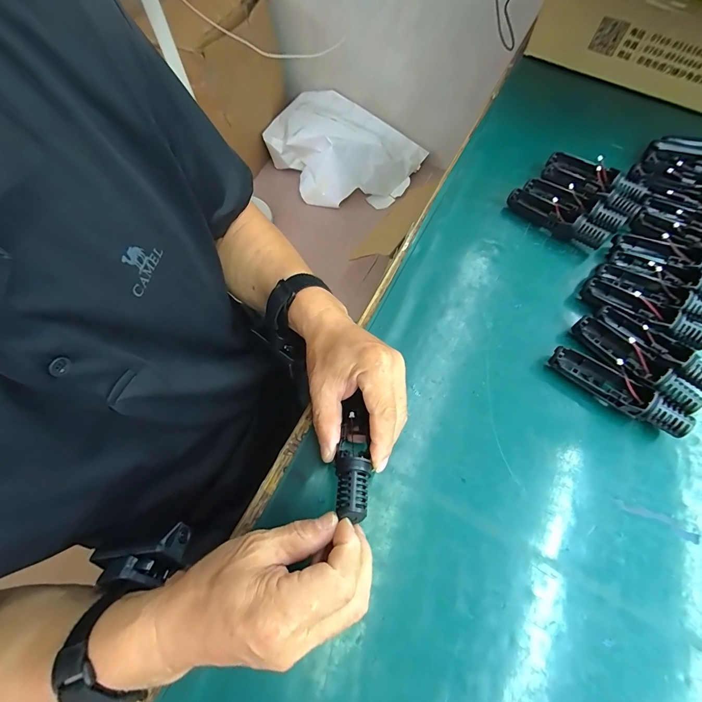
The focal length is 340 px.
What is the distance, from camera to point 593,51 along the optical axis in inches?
21.96

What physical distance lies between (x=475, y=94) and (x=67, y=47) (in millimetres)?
1486

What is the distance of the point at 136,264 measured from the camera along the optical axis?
0.726ft

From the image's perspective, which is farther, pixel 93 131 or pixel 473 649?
pixel 473 649

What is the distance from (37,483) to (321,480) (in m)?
0.195

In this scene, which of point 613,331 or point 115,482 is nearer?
point 115,482

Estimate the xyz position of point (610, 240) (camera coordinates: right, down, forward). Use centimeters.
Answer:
(31.5, -13.4, 41.7)

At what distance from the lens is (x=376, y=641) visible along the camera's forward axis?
0.259m

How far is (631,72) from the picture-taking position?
1.798 feet

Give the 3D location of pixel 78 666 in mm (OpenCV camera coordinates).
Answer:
(-160, 185, 201)

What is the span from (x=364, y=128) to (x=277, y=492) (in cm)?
158.3

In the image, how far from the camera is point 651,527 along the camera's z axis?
29.4cm

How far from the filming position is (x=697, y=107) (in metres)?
0.536

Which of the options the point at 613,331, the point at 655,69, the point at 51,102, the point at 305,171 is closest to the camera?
the point at 51,102

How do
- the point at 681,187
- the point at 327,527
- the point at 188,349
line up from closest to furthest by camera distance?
1. the point at 327,527
2. the point at 188,349
3. the point at 681,187

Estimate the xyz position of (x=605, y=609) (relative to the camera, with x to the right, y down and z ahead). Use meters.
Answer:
(0.198, 0.201, 0.267)

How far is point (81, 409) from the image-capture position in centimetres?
20.9

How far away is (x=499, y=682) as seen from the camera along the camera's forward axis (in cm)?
24.8

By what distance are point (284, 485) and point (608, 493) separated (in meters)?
0.288

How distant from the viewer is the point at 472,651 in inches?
10.07

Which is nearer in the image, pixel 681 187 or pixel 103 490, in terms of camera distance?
pixel 103 490

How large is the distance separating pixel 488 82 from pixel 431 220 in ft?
3.694

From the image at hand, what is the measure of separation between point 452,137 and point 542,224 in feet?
4.168
